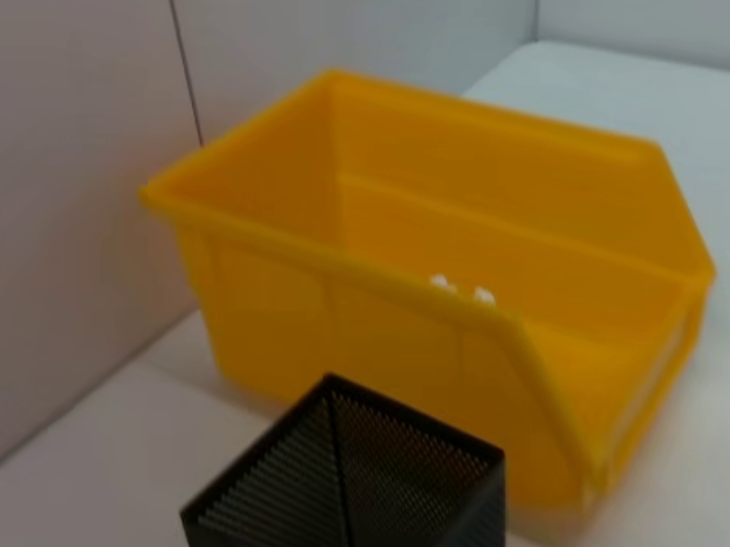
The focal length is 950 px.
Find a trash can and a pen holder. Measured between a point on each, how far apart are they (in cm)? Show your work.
Trash can: at (418, 292), depth ~ 35.3 cm
Pen holder: at (356, 525), depth ~ 36.2 cm
Offset across the image ~ 9.2 cm
Depth offset = 36.2 - 35.3 = 0.9 cm
Total distance = sqrt(offset across the image**2 + depth offset**2) = sqrt(9.2**2 + 0.9**2) = 9.2 cm
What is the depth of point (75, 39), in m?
0.410
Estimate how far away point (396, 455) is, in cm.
32.6
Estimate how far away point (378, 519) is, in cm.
35.2
